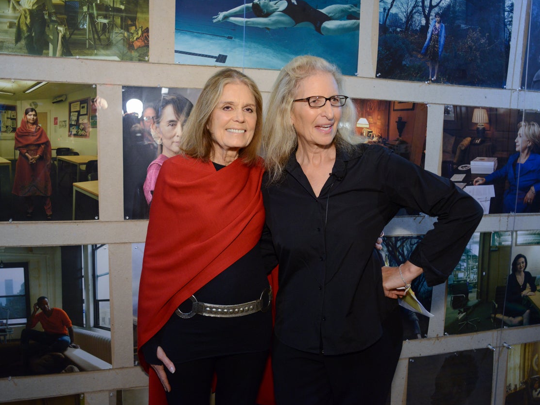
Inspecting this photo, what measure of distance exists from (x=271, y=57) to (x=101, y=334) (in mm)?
1602

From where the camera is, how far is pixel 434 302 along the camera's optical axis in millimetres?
2383

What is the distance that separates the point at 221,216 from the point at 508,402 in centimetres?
232

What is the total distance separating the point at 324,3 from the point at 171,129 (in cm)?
100

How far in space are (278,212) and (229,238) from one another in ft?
0.69

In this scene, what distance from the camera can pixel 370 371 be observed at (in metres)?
1.48

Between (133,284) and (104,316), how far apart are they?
0.20 meters

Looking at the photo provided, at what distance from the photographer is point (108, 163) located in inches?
74.1

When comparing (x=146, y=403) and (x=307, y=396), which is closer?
(x=307, y=396)

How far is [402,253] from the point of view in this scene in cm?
228

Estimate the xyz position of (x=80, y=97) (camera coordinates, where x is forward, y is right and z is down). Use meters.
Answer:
(1.82, -0.86, -0.47)

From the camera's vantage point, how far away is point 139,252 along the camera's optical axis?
196 centimetres

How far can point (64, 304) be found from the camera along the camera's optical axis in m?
1.90

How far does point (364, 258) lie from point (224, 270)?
0.52 meters

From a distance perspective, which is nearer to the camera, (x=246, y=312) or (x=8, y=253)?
(x=246, y=312)

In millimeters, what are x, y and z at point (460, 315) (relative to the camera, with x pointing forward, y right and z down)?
(2433, 1140, 675)

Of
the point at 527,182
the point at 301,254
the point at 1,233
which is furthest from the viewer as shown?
the point at 527,182

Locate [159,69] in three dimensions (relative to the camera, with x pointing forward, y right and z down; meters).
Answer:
(1.88, -0.52, -0.62)

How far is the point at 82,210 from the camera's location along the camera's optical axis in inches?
74.0

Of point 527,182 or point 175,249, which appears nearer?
point 175,249

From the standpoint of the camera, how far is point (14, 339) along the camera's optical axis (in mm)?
1852

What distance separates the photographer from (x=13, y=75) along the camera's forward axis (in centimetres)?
174

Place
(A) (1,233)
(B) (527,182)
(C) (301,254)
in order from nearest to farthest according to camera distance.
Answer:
(C) (301,254) → (A) (1,233) → (B) (527,182)
